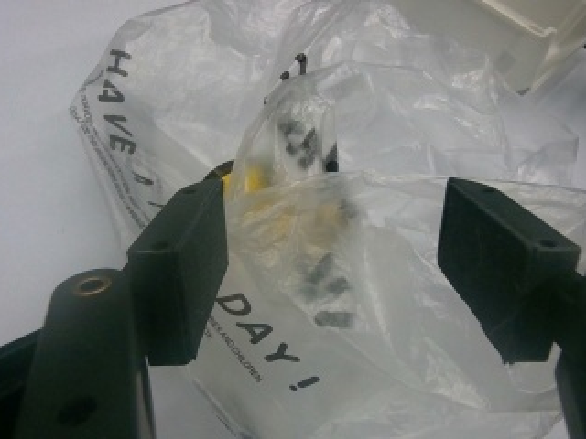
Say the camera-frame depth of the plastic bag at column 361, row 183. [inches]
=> 6.7
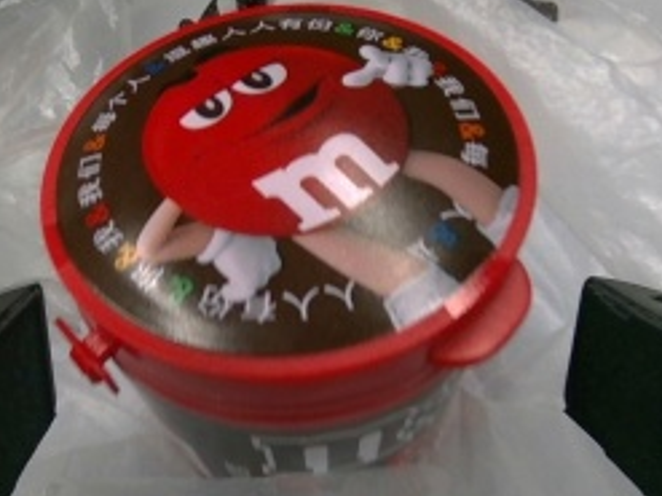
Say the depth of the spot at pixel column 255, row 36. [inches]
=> 3.5
